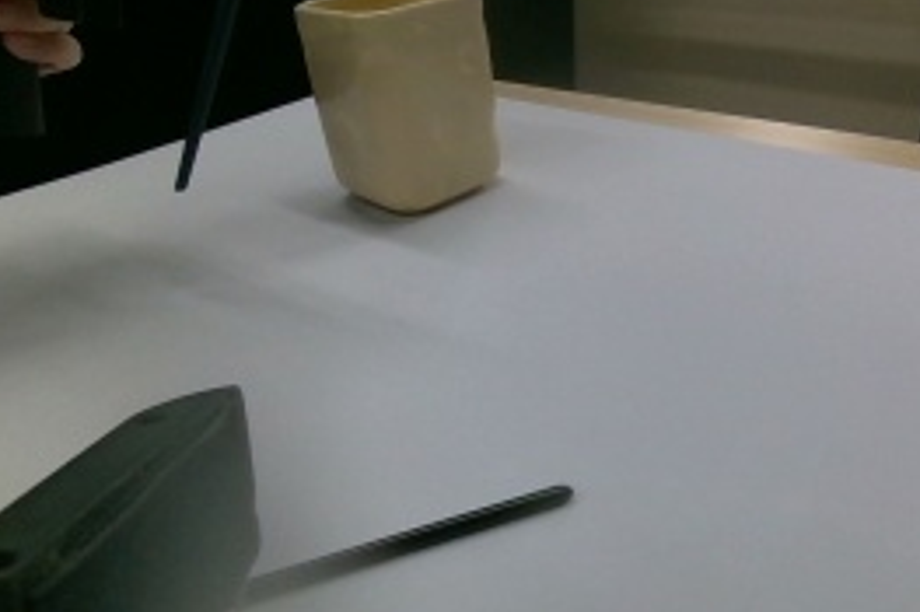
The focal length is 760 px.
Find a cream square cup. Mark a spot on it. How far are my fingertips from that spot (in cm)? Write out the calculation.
Where the fingertips would meet: pixel (611, 406), depth ≈ 11.2 cm
Cream square cup: pixel (397, 47), depth ≈ 38.2 cm
Ahead = object depth − fingertip depth = 38.2 − 11.2 = 27.0 cm
Right of the fingertips ≈ -8.7 cm
Down from the fingertips ≈ -16.5 cm
Distance = √(ahead² + right² + down²) = √(27.0² + (-8.7)² + (-16.5)²) = 32.8 cm
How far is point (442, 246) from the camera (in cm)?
40.1
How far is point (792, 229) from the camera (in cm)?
38.2
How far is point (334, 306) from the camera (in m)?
0.359
